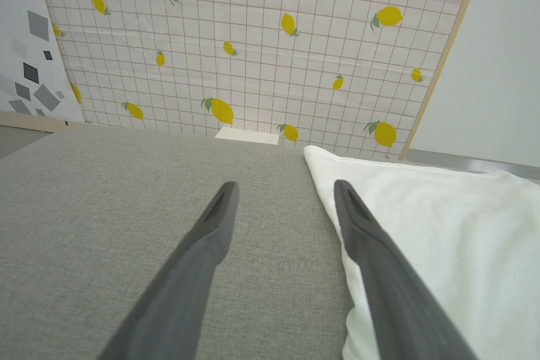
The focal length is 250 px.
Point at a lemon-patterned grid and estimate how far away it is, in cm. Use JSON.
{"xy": [315, 65], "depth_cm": 78.0}
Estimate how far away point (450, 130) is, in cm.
101.8
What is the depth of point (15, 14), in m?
0.761
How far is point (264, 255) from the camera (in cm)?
21.8
